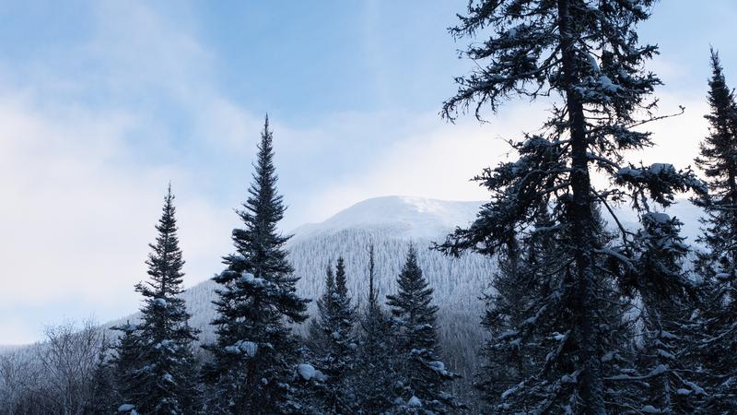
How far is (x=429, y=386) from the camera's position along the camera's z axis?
28750 mm

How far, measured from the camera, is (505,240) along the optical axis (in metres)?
9.13

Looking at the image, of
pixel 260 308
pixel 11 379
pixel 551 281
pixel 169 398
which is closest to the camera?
pixel 551 281

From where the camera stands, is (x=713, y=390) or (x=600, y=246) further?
(x=713, y=390)

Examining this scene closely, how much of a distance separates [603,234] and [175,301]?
2780cm

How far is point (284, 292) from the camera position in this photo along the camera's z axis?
22.0 metres

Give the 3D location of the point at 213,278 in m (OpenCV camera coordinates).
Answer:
(-7.25, 3.33, 21.36)

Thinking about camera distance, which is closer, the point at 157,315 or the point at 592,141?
the point at 592,141

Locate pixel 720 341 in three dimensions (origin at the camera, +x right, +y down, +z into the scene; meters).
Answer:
(11.25, 4.28, 14.60)

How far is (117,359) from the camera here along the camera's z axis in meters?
34.2

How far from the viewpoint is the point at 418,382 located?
28.4m

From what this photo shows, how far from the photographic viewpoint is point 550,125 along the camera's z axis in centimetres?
905

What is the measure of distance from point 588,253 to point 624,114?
9.04ft

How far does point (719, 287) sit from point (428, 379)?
17.9 metres

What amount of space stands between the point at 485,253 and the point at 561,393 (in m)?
2.85

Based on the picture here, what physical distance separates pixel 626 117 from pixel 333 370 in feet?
79.7

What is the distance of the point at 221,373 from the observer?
71.8 feet

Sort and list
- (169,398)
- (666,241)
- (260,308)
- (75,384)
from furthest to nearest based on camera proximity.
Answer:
(75,384), (169,398), (260,308), (666,241)

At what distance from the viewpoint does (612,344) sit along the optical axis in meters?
8.74

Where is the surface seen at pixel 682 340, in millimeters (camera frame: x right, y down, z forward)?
(12485, 5298, 18203)

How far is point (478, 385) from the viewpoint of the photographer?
26.6m

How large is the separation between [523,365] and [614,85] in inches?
772

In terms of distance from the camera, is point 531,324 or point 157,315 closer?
point 531,324
